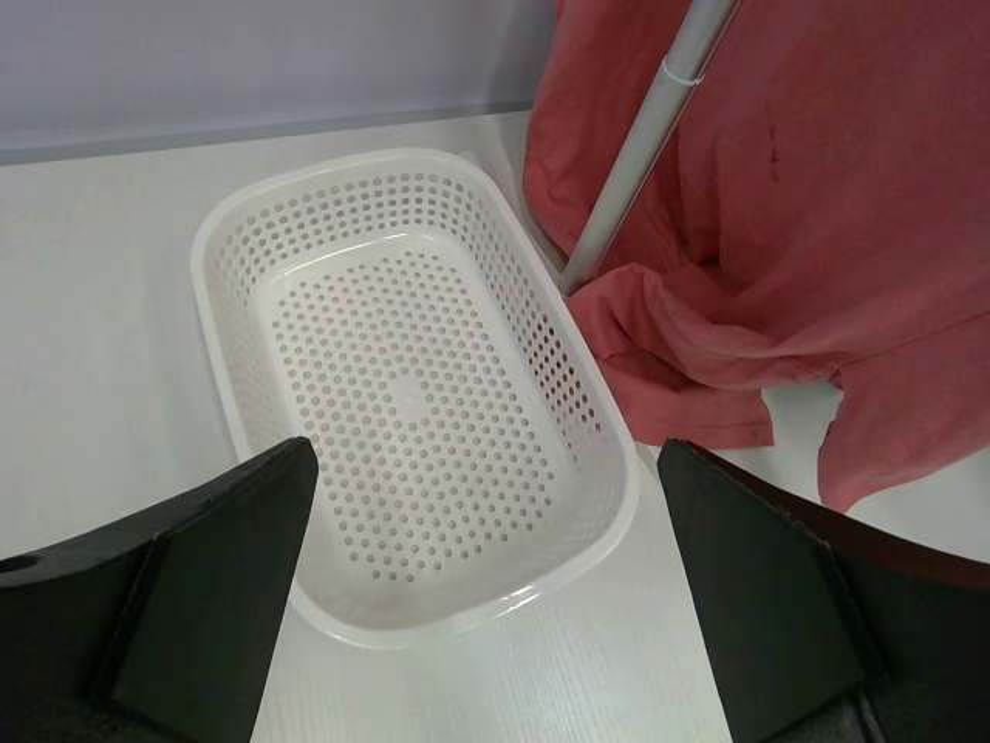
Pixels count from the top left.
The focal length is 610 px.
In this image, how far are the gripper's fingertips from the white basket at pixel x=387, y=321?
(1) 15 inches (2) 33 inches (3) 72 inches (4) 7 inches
(1) 15 inches

